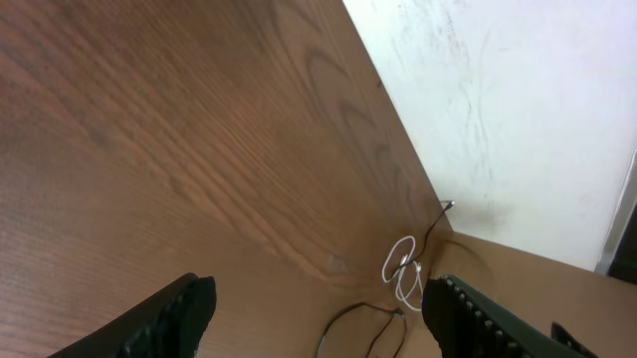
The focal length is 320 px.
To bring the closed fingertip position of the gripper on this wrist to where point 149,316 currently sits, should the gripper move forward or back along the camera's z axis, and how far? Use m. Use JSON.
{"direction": "back", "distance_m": 0.027}

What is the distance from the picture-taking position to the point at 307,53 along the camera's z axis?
432 mm

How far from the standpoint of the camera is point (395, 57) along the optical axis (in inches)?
20.16

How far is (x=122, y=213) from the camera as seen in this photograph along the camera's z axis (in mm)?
302

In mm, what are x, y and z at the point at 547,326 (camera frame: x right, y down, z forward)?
(565, 367, 797)

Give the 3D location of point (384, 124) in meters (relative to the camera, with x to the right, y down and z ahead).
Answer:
(0.120, -0.103, 0.609)

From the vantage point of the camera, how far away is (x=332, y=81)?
1.576 ft

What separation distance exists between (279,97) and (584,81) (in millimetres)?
382

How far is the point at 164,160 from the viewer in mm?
321

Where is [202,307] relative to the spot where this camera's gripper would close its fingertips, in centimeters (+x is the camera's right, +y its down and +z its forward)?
(-3.5, 0.5, 0.2)

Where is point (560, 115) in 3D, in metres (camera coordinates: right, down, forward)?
(0.344, -0.091, 0.459)

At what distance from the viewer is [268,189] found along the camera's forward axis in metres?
0.428

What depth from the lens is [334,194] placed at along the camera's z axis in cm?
53.7

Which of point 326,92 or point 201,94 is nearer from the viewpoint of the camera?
point 201,94

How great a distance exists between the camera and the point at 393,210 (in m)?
0.697

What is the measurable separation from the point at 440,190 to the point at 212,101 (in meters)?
0.655

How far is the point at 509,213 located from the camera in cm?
76.7

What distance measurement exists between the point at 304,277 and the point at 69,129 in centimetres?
37.0

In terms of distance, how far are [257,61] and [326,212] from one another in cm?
25.9

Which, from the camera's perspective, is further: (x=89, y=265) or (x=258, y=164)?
(x=258, y=164)

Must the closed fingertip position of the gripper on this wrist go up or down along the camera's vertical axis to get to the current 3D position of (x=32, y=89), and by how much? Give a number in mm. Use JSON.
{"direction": "up", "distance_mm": 101}

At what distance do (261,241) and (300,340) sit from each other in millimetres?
219

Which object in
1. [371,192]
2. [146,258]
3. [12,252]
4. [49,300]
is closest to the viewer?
[12,252]

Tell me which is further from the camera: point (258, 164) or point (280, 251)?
point (280, 251)

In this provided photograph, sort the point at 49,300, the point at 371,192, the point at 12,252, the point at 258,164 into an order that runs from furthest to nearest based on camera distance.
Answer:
1. the point at 371,192
2. the point at 258,164
3. the point at 49,300
4. the point at 12,252

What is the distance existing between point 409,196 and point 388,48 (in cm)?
35.6

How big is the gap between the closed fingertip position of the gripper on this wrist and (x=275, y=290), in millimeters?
406
